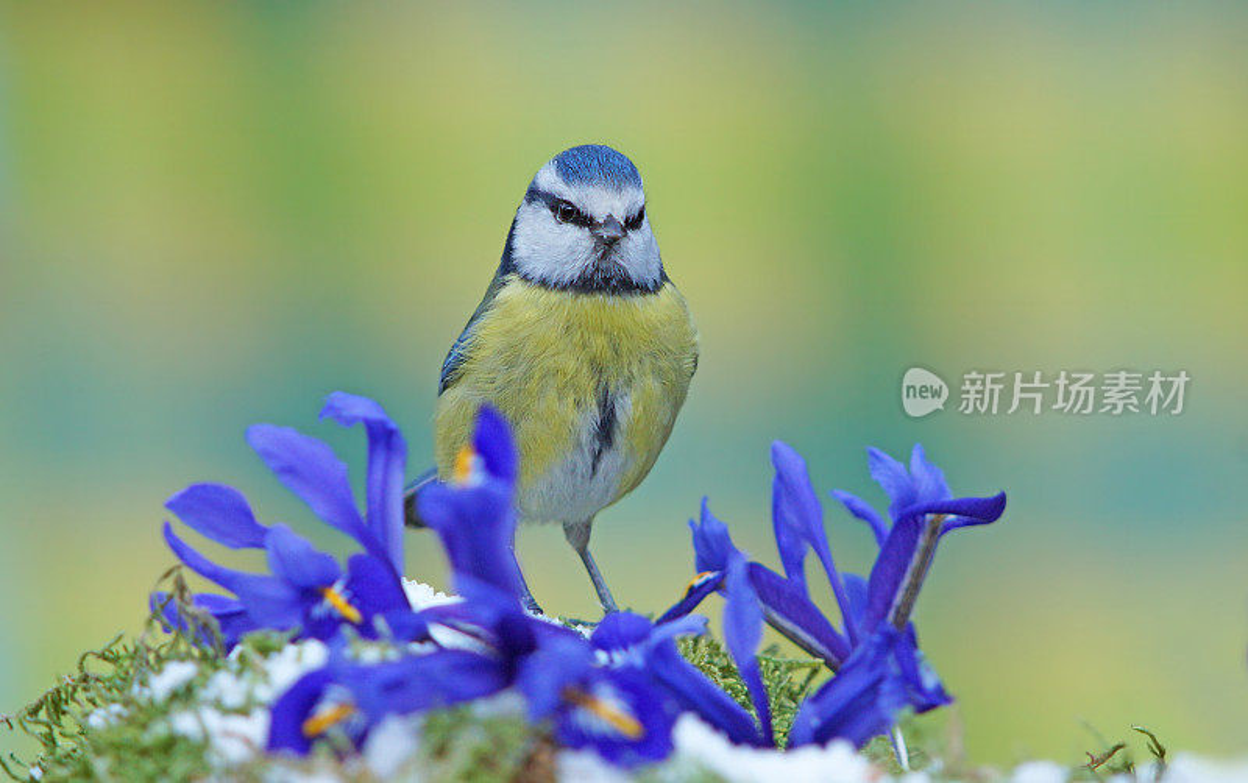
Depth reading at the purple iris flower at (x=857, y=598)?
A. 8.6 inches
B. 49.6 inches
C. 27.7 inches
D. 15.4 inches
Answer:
D.
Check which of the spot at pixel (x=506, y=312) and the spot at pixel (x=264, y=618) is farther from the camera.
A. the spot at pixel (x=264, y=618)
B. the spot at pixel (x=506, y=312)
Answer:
B.
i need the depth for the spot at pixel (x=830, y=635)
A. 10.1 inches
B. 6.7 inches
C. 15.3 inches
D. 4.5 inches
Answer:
C.
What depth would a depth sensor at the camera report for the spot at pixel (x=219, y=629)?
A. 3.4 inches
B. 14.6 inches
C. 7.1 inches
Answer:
B.
